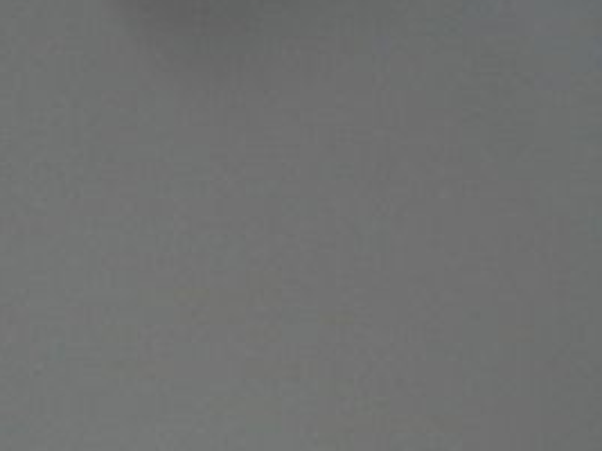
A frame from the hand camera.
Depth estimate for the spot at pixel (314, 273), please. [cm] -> About 34.8 cm
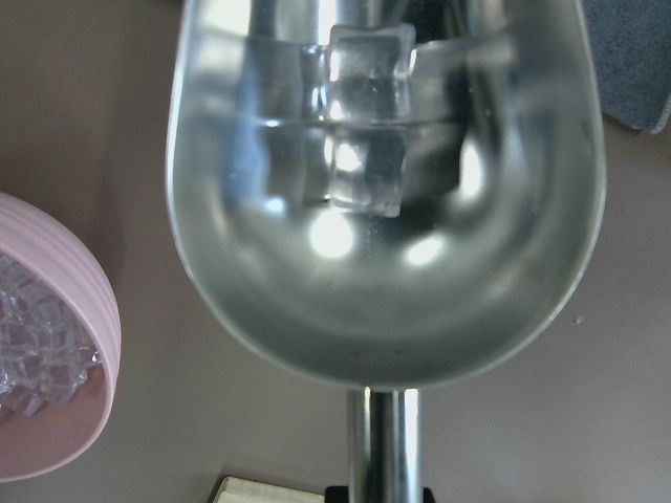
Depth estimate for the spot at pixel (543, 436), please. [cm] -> About 45.1 cm
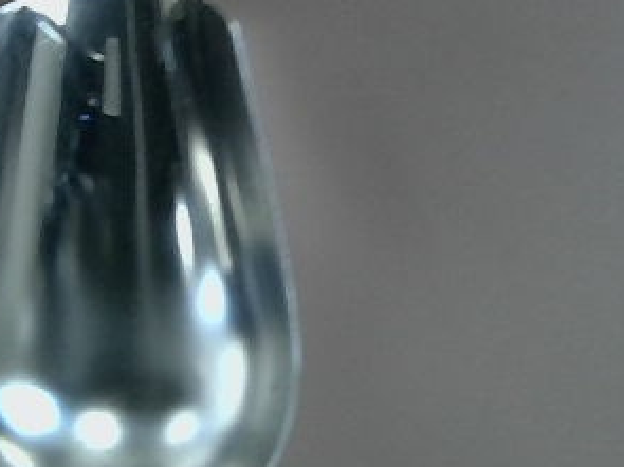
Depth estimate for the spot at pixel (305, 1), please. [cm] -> About 27.0 cm
